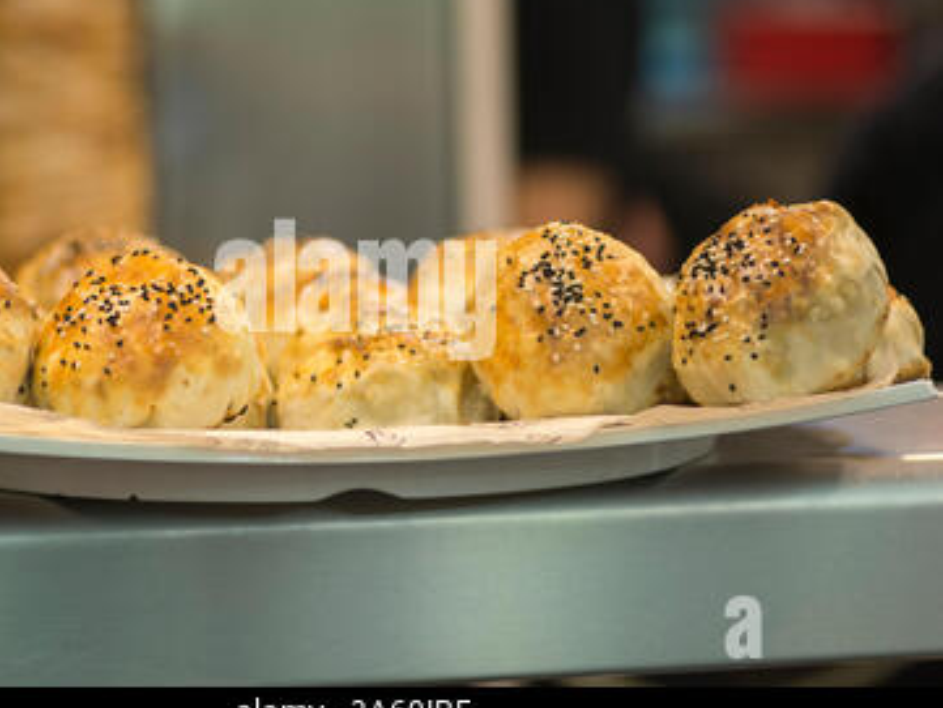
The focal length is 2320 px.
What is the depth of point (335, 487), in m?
0.824
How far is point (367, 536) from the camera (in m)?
0.809
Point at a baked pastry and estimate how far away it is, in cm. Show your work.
Pixel: (150, 348)
Edges: (40, 335), (262, 367)
Span in pixels = sqrt((262 - 40)^2 + (367 - 335)^2) = 224 px
True span ≈ 8.2 cm
Depth = focal length * true span / span in pixels = 2320 * 8.2 / 224 = 84.9 cm
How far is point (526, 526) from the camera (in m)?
0.814
